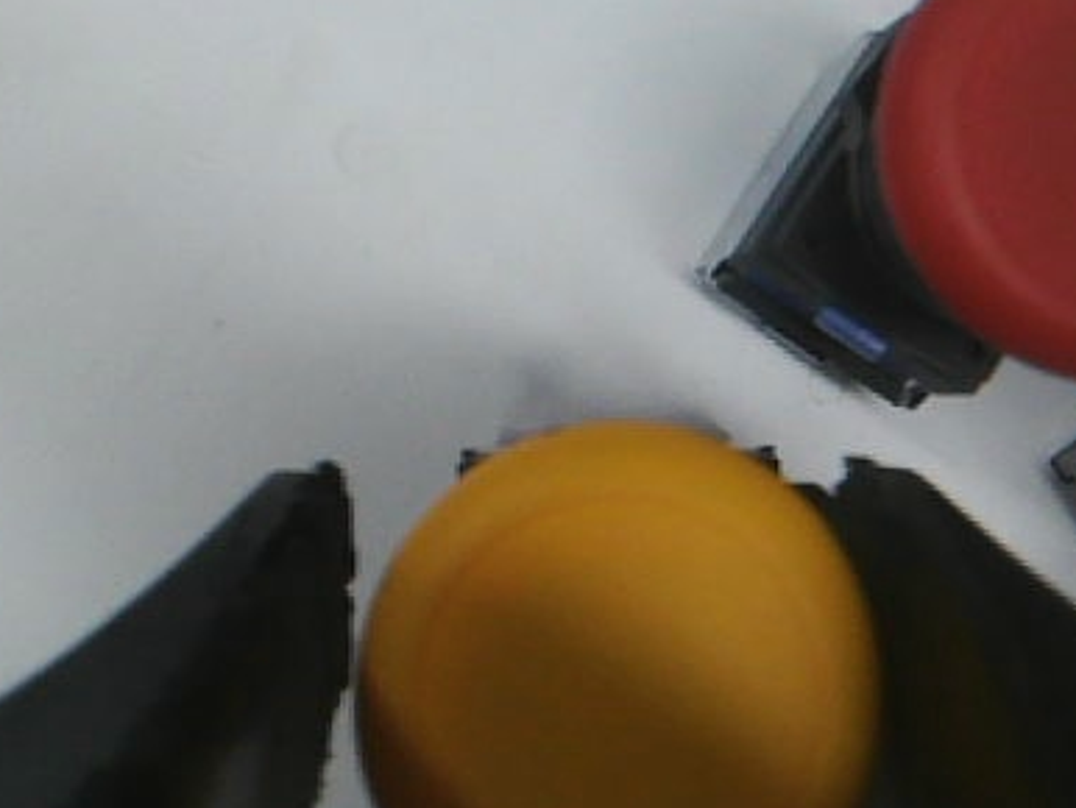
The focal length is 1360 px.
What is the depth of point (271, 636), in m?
0.10
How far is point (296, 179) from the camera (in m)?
0.18
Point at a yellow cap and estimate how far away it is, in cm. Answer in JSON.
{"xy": [623, 667], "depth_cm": 9.9}
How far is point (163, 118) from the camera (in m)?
0.18
